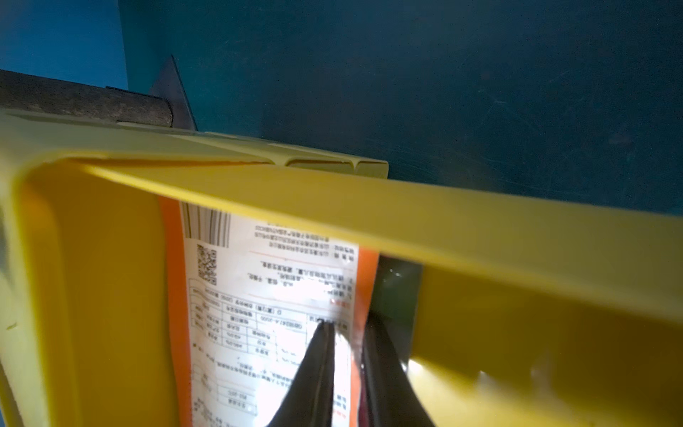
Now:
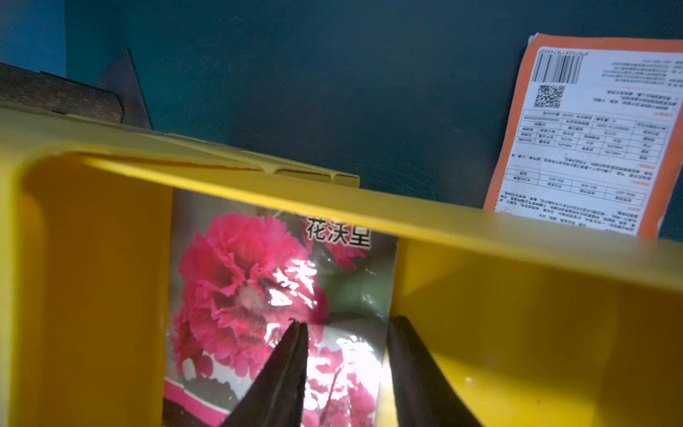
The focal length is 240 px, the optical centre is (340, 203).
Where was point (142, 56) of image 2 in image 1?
[183, 61]
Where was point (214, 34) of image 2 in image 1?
[242, 30]
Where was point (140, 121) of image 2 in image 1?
[186, 122]
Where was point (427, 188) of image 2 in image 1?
[463, 170]
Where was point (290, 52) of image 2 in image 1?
[313, 37]
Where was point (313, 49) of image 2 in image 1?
[336, 31]
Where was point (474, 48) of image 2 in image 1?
[519, 3]
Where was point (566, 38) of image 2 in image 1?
out of view
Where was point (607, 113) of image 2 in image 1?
out of view
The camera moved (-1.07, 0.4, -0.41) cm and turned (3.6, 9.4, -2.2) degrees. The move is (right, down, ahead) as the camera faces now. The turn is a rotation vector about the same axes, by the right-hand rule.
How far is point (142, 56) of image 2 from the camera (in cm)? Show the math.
In image 1: (183, 61)
Lens distortion: small, but non-square pixels can throw off triangulation
Estimated depth ~ 37.9 cm
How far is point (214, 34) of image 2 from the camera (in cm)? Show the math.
In image 1: (242, 30)
Lens distortion: small, but non-square pixels can throw off triangulation
Estimated depth ~ 32.2 cm
